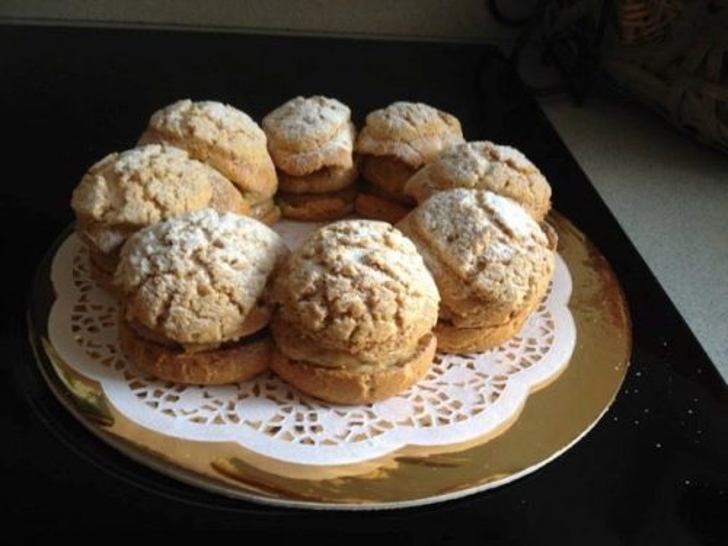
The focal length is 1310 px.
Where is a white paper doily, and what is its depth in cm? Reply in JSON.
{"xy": [297, 414], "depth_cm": 62.1}
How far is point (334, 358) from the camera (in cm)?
62.1
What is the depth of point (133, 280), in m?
0.624
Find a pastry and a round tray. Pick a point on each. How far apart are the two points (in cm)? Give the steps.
Pastry: at (354, 313), depth ≈ 61.0 cm
Round tray: at (396, 471), depth ≈ 59.2 cm
Gap across the image ≈ 7.3 cm
Depth gap = 61.0 - 59.2 = 1.8 cm
Straight-line distance = sqrt(gap across the image^2 + depth gap^2) = sqrt(7.3^2 + 1.8^2) = 7.5 cm
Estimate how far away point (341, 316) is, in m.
0.611
